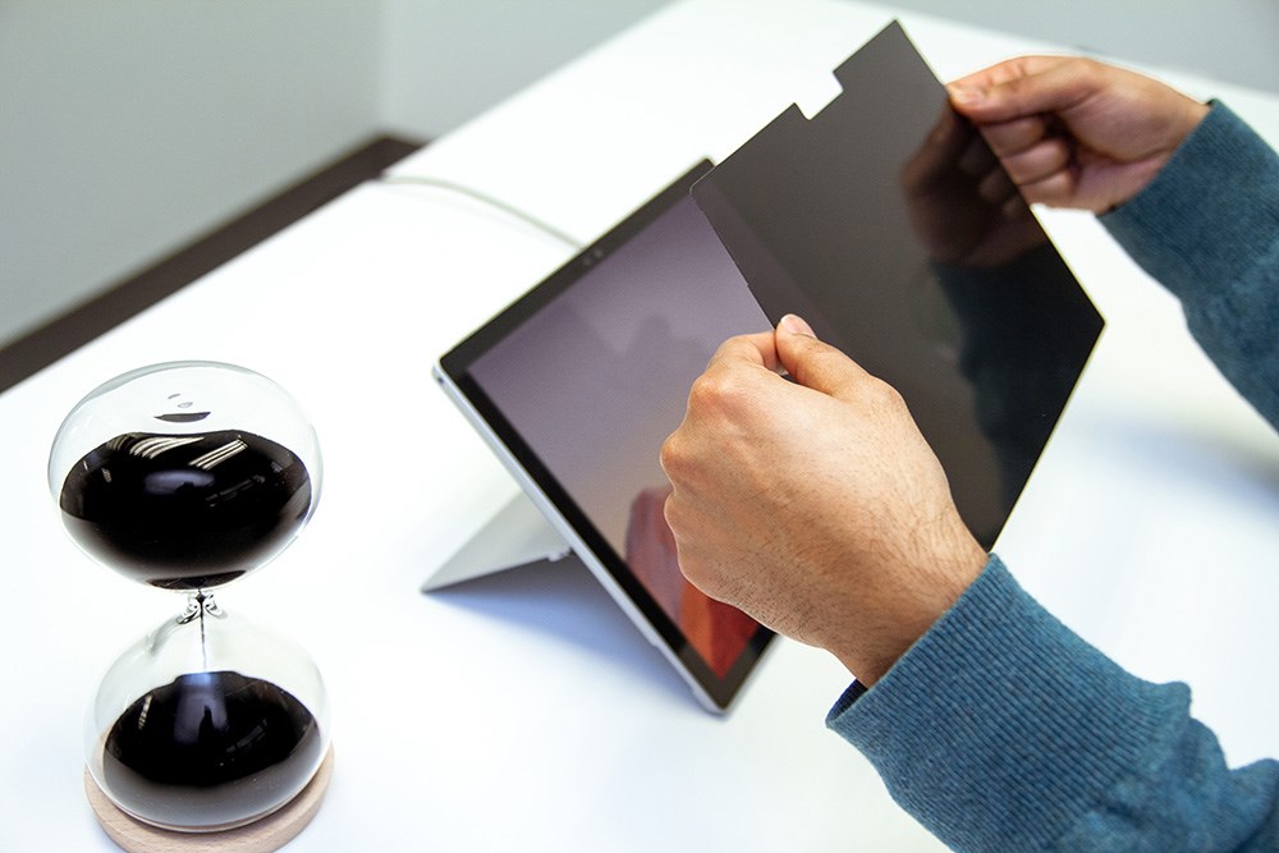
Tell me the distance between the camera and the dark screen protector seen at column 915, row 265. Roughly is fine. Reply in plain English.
It's 84 centimeters away.
